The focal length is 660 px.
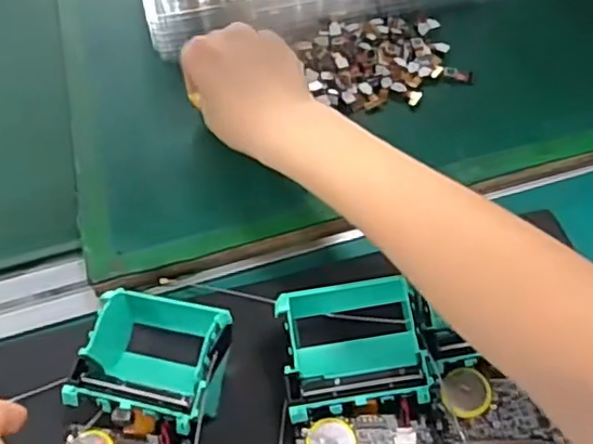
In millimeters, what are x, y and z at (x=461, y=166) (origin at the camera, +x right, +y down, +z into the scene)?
(110, -37, 436)

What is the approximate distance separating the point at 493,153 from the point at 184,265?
216 mm

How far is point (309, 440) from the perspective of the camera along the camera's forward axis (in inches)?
13.02

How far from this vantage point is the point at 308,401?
1.069ft

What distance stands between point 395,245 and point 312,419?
0.098 metres

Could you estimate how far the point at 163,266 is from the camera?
0.399 metres

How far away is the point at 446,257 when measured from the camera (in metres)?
0.294

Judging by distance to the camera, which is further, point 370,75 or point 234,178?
point 370,75

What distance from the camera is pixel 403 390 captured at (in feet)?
1.070

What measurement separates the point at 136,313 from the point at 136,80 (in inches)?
7.98

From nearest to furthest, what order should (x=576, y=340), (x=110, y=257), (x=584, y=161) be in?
(x=576, y=340) < (x=110, y=257) < (x=584, y=161)

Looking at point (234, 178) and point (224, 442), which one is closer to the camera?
point (224, 442)

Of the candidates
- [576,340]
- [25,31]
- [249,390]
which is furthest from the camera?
[25,31]

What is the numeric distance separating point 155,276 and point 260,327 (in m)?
0.073

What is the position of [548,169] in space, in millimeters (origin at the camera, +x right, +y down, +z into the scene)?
(173, -37, 451)

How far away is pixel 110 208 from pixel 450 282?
0.226 metres

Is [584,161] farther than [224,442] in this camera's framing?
Yes

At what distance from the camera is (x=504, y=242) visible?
283mm

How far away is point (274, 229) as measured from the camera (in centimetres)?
40.7

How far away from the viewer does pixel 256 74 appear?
372 mm

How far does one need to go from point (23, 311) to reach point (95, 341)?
0.310 feet

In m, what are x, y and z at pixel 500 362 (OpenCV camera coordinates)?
(0.084, 0.058, 0.278)

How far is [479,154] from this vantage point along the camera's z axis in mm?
440
